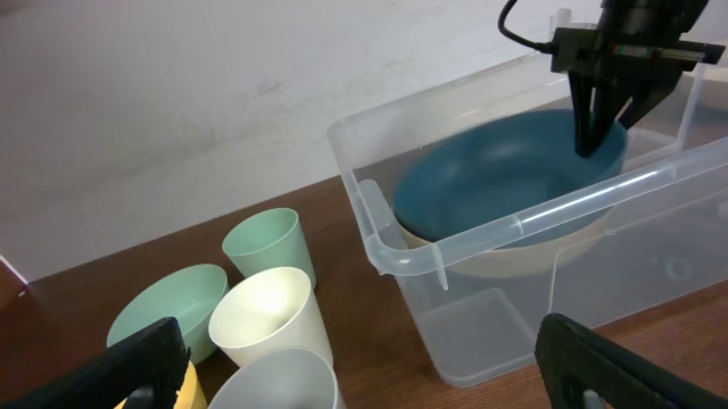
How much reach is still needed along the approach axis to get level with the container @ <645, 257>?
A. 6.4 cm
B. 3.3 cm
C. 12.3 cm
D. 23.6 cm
C.
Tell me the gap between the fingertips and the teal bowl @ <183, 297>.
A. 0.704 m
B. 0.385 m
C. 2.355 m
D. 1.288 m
B.
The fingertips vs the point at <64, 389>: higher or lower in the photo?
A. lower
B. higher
B.
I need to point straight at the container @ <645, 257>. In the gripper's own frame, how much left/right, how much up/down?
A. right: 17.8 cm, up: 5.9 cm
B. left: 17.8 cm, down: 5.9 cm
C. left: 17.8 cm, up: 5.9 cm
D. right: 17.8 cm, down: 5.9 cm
D.
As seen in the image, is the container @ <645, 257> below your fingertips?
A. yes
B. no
B.
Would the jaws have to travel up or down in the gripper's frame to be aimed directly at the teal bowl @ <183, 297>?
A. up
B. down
B.
